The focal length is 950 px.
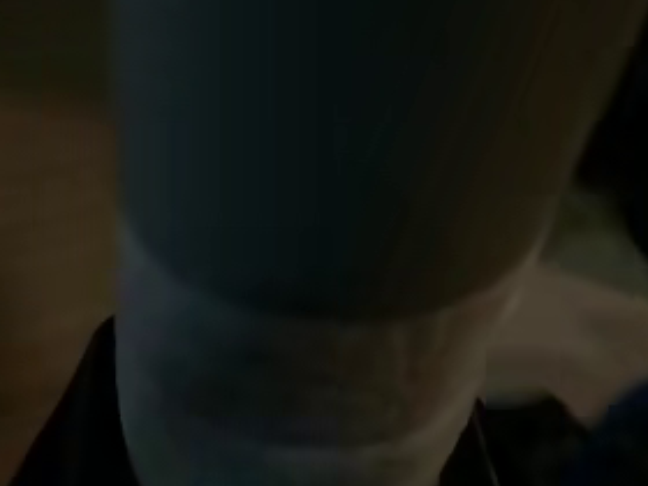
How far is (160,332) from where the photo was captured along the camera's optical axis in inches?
2.29

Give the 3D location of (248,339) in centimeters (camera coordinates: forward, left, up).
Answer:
(5.6, 0.4, -0.6)

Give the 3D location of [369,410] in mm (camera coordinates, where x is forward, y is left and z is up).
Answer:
(58, -3, -10)

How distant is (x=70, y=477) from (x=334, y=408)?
24 mm

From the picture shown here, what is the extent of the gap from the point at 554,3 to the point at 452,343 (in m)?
0.02

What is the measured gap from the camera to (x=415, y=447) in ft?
0.20

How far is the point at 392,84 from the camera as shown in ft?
0.16

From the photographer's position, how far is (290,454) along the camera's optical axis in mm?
59

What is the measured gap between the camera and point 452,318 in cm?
5.7

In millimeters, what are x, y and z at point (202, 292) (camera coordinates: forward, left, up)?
(55, 7, -3)

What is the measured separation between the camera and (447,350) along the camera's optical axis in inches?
2.28

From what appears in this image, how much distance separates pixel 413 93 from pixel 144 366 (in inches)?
1.01

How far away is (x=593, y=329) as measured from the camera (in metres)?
0.94

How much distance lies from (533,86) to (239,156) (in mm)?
16

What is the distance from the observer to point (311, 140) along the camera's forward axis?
5.0cm

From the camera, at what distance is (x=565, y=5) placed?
1.85 inches

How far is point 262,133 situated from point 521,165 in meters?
0.01
